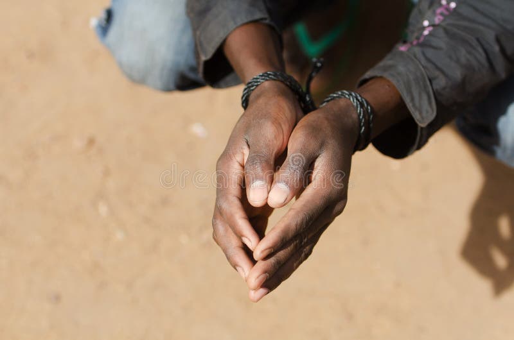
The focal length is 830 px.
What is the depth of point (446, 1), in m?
0.794
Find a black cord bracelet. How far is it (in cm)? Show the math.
Location: (288, 83)
Edge pixels: (243, 90), (310, 85)
Size in pixels = √((310 − 243)² + (90 − 85)²) = 67 px
Real size ≈ 6.0 cm
Distance = focal length × real size / size in pixels = 830 × 6.0 / 67 = 74.3 cm
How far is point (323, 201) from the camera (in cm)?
66.5
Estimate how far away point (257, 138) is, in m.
0.683
